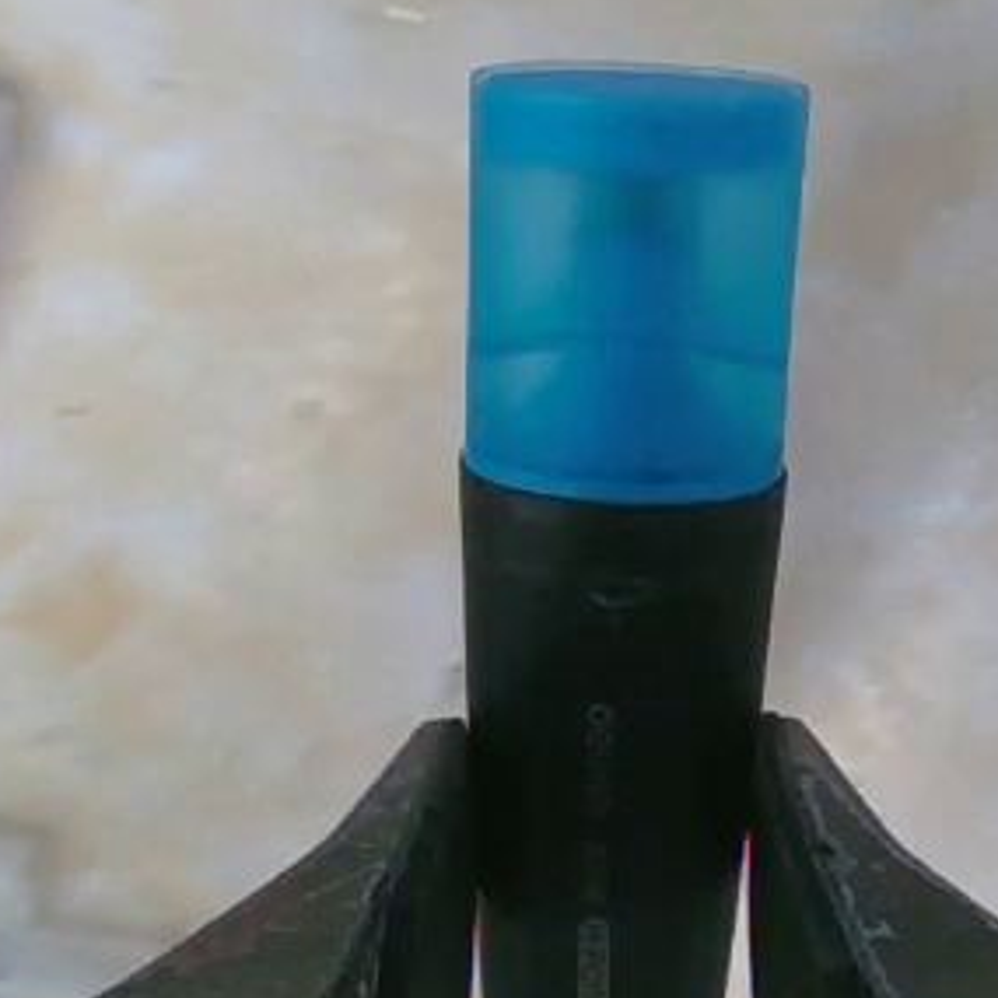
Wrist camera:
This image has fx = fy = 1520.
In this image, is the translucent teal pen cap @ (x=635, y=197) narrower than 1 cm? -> no
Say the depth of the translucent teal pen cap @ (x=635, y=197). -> Along the camera's viewing axis, the translucent teal pen cap @ (x=635, y=197) is 11.0 cm out.
